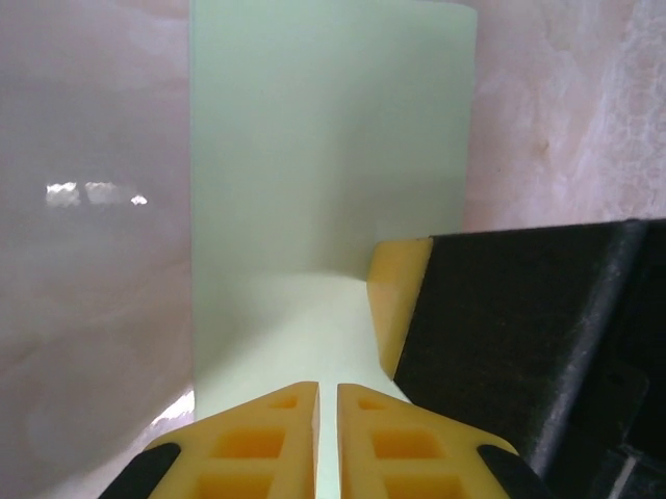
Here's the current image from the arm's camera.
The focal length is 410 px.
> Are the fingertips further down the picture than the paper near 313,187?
Yes
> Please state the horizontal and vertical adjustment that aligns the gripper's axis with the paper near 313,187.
5 millimetres to the left and 39 millimetres up
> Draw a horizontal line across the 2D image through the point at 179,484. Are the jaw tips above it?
Yes
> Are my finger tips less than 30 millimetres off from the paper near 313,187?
No
